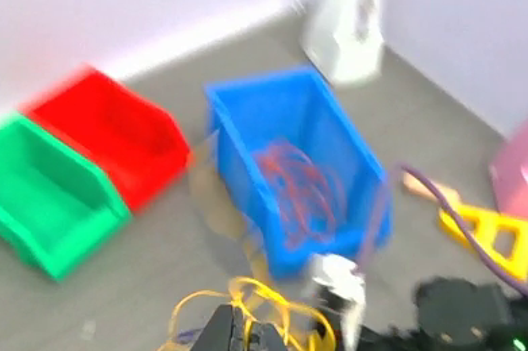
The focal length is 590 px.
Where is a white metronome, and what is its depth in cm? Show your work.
Location: (343, 43)
Endpoints: (315, 6), (381, 7)
Span in the image = √((381 - 315)² + (7 - 6)²) = 66 px
Real span ≈ 9.9 cm
Distance from the camera = focal length · real span / span in the image = 590 · 9.9 / 66 = 88.5 cm
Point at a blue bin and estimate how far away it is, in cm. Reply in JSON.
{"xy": [276, 105], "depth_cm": 77.1}
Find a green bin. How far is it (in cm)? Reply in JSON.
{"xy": [37, 193], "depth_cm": 73.0}
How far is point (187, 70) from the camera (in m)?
0.900
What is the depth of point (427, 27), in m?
0.975
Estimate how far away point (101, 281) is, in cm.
67.6
